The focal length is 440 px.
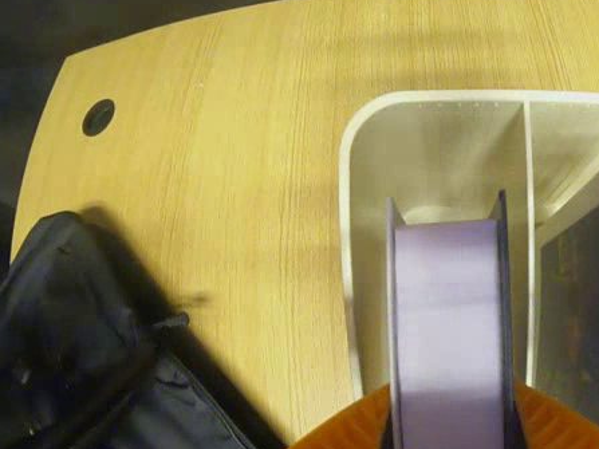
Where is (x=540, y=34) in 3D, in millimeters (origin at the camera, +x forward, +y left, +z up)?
(336, -221, 218)

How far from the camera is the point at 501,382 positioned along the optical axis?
0.362 feet

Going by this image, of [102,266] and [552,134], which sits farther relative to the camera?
[102,266]

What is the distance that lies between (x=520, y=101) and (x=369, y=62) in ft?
0.83

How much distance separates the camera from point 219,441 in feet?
1.04

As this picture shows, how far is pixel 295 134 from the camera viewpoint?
39.8cm

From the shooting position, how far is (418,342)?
0.403 ft

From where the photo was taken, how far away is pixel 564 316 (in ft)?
0.62

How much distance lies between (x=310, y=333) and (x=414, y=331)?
0.24 meters

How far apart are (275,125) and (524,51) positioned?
253 millimetres

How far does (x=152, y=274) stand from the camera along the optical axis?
1.358ft

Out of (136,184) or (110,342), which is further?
(136,184)

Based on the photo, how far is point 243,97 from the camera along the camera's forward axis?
427 mm

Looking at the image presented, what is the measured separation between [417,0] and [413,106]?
0.29 metres

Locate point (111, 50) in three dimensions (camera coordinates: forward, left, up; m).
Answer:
(0.527, 0.291, 0.266)

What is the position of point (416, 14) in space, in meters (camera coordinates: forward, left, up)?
(0.385, -0.104, 0.247)

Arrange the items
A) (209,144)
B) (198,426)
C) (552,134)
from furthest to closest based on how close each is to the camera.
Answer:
(209,144)
(198,426)
(552,134)

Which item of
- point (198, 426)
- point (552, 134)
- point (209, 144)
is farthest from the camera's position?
point (209, 144)

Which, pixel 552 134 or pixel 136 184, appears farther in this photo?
pixel 136 184

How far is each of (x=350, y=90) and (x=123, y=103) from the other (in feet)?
0.95

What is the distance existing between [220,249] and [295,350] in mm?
122

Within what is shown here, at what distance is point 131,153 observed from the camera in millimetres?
461

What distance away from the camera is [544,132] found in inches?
7.43
